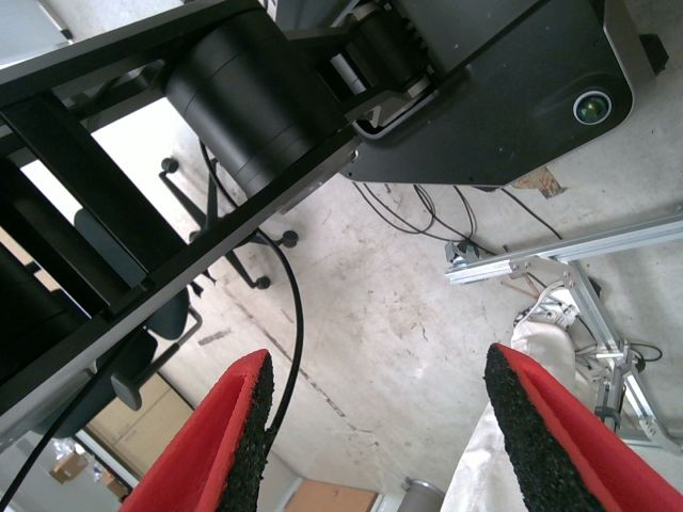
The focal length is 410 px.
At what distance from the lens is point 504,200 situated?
1116mm

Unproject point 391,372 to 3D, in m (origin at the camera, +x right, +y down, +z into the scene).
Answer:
(0.222, 0.522, 1.957)

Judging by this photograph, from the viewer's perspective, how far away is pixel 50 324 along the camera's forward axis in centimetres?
24.9

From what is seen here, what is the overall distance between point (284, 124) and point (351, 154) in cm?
7.2

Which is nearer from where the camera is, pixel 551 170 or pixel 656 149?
pixel 656 149

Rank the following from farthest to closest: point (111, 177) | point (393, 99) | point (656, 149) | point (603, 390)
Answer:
point (603, 390) → point (656, 149) → point (393, 99) → point (111, 177)

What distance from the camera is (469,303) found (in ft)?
4.640

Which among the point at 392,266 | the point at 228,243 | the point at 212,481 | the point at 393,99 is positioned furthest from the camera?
the point at 392,266

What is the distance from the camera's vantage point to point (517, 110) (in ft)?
2.257

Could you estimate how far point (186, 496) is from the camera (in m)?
0.062

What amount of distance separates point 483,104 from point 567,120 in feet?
0.444

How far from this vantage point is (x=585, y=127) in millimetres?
650

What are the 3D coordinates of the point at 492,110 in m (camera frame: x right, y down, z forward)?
(0.255, -0.263, 0.705)

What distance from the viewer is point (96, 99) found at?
0.310 m

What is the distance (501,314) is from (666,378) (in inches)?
18.77

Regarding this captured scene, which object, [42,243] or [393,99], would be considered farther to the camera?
[393,99]

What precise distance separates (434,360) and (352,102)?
1.399m

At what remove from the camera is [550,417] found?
0.071 meters

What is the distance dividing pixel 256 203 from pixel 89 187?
0.355 ft

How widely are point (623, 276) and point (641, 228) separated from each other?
243mm

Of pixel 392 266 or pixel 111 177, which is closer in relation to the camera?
pixel 111 177

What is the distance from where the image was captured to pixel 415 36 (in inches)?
27.82

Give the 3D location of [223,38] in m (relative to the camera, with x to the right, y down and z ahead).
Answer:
(-0.096, -0.178, 0.325)
